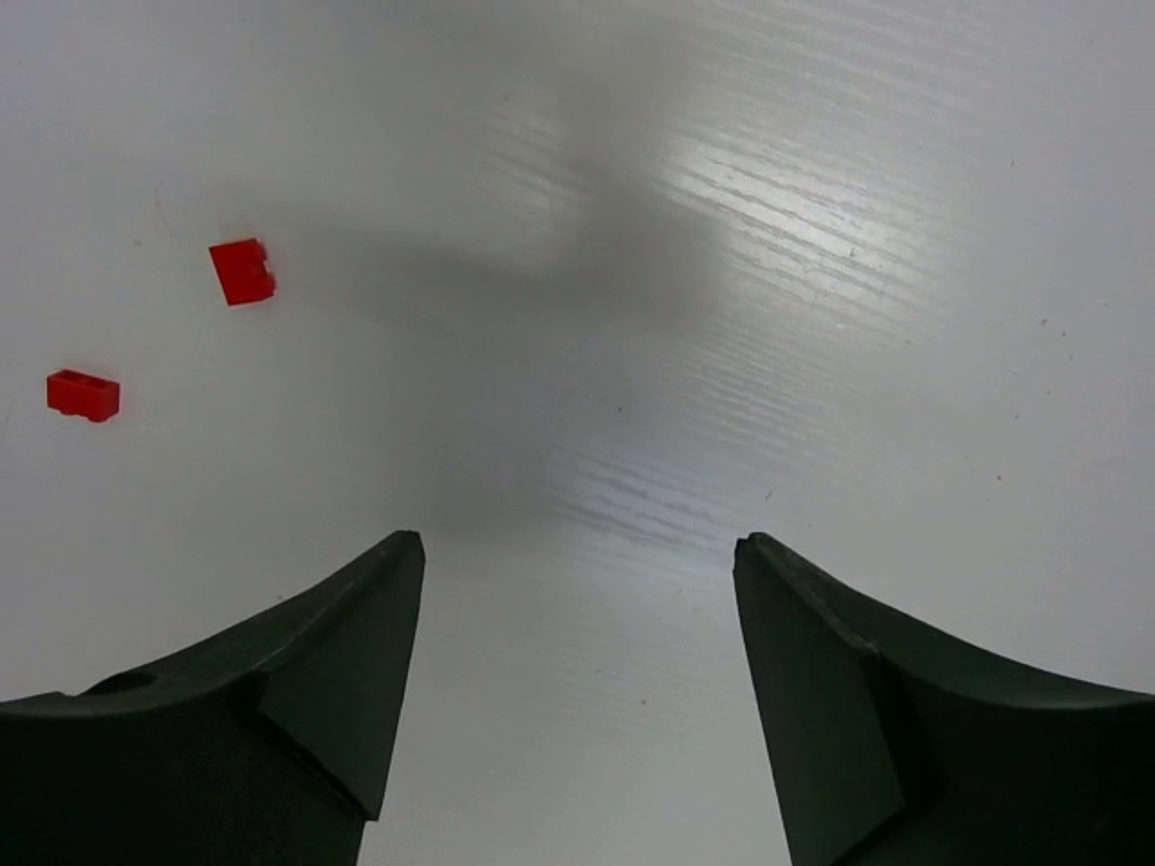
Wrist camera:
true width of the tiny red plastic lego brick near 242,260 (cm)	1.2
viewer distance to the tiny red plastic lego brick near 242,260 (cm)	18.3
